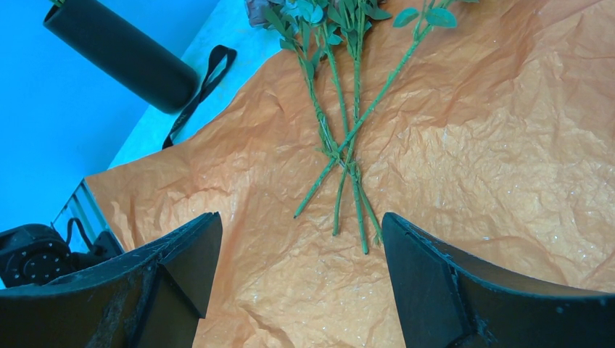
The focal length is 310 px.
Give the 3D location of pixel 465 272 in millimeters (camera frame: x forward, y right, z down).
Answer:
(79, 40, 24)

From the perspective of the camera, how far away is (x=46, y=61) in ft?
1.838

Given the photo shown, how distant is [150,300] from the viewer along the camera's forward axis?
0.082 m

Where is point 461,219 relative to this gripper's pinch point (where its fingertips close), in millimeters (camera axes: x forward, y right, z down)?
(109, 131, 15)

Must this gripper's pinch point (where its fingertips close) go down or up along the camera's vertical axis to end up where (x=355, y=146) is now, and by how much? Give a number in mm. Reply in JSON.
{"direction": "up", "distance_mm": 53}

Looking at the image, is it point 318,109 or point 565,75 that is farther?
point 318,109

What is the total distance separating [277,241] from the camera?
1.128ft

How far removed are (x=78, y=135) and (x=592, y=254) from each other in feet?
2.635

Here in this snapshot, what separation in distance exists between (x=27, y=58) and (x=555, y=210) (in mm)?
776

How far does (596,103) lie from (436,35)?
0.556 ft

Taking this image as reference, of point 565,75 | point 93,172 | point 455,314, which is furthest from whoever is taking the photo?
point 93,172

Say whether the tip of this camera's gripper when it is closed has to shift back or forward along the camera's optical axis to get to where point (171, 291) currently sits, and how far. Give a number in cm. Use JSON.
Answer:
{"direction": "back", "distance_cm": 5.4}

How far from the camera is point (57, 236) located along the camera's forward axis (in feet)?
1.330

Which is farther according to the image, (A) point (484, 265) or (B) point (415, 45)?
(B) point (415, 45)

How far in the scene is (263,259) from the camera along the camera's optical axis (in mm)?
342

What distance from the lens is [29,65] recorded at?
548 mm

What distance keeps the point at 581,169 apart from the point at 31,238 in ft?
1.855

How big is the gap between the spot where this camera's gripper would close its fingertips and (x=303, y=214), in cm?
19.4

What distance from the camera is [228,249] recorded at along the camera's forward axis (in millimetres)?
374

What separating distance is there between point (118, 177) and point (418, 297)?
459 millimetres

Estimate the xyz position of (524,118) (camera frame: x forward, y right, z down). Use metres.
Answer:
(0.246, 0.172, -0.046)

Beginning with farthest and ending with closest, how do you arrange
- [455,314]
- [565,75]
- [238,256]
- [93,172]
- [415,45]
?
[93,172]
[238,256]
[415,45]
[565,75]
[455,314]

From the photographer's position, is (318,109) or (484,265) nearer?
(484,265)

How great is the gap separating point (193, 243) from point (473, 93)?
0.901 feet

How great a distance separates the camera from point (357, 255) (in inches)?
11.56

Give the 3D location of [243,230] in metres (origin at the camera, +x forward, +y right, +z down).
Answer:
(0.373, -0.077, 0.065)

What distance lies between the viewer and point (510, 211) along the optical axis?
0.785 feet
